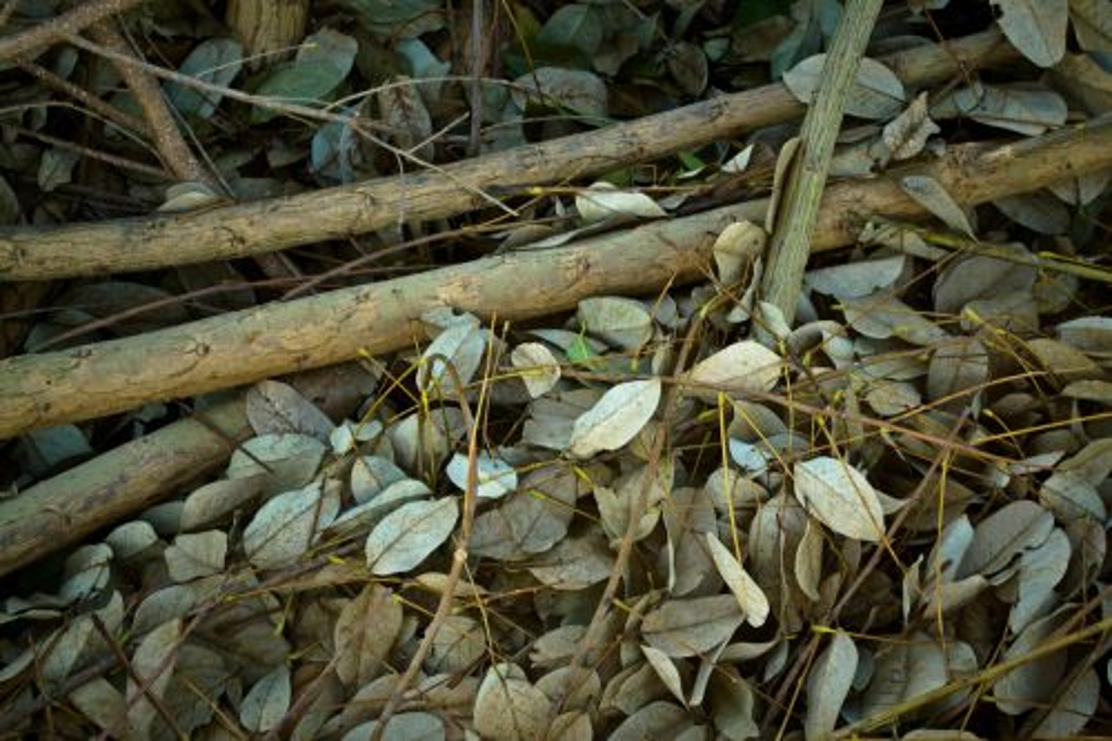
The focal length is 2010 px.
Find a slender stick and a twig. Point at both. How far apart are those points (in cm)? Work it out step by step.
Slender stick: at (154, 110), depth ≈ 137.4 cm
Twig: at (285, 107), depth ≈ 130.9 cm
Gap in the image plane ≈ 9.9 cm
Depth gap = 137.4 − 130.9 = 6.5 cm
Straight-line distance = √(gap in the image plane² + depth gap²) = √(9.9² + 6.5²) = 11.8 cm
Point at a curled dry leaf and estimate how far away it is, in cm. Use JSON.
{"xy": [839, 499], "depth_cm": 122.9}
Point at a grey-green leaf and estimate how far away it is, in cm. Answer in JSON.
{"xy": [410, 535], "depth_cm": 124.4}
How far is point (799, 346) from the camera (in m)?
1.31
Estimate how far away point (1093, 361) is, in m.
1.30
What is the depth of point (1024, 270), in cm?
133.9
